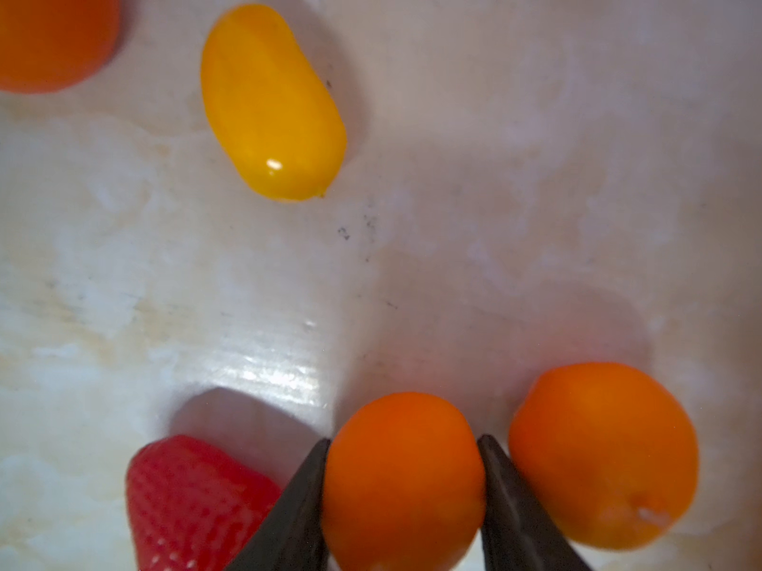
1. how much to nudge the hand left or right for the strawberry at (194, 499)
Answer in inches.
My estimate is 2.1 in left.
